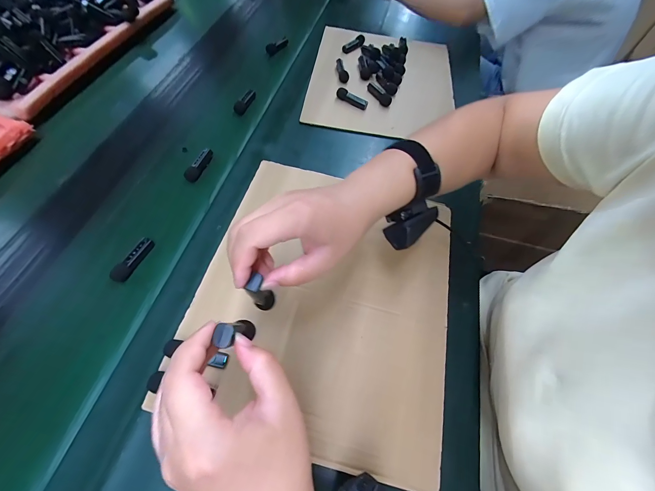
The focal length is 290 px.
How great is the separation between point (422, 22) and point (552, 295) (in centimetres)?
72.2

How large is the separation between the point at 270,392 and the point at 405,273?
245 mm

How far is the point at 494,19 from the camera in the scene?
0.61 meters

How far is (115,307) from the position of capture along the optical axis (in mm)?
396

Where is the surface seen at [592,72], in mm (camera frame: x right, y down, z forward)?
(222, -145, 242)

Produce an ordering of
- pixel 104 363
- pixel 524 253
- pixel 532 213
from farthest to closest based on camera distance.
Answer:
1. pixel 524 253
2. pixel 532 213
3. pixel 104 363

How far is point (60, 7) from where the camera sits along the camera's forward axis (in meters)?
0.60

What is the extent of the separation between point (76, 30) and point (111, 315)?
61.2cm

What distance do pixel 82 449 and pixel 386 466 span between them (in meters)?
0.29

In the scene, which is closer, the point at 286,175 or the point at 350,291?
the point at 350,291

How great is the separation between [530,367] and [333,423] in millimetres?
190

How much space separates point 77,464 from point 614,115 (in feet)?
1.78

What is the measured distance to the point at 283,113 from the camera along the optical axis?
549 millimetres

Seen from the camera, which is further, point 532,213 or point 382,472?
point 532,213

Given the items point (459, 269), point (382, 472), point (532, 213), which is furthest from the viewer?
point (532, 213)

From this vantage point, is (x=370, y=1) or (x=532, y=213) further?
(x=370, y=1)

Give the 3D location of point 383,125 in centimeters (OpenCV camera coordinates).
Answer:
(10.4, -22.4, 53.6)

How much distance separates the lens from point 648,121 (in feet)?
0.64

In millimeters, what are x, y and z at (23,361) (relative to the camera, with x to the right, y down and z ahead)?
(-452, 173, 428)

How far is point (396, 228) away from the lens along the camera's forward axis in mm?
302

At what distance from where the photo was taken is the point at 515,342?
0.28 m

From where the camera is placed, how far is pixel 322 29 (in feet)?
2.23

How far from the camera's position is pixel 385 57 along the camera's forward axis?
24.43 inches
